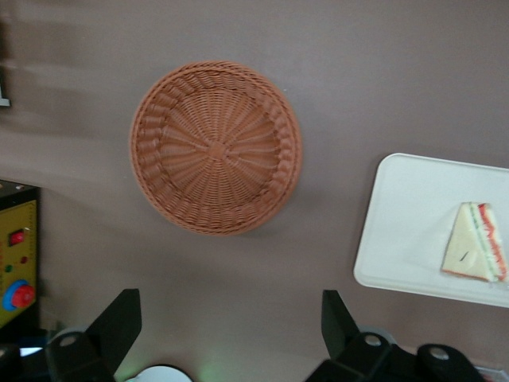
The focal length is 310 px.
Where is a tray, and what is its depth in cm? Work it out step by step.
Location: (419, 191)
Edge pixels: (430, 295), (450, 161)
Apparent span = sqrt((450 - 430)^2 + (295 - 161)^2) = 135 px
Physical span: about 26.9 cm
Depth = focal length * physical span / apparent span = 310 * 26.9 / 135 = 61.8 cm
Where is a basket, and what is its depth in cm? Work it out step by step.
Location: (216, 145)
Edge pixels: (215, 61), (215, 234)
Apparent span = 234 - 61 = 173 px
Physical span: about 28.9 cm
Depth = focal length * physical span / apparent span = 310 * 28.9 / 173 = 51.8 cm
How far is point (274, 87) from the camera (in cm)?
48.7
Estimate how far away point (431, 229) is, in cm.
58.6
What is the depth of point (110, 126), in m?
0.58
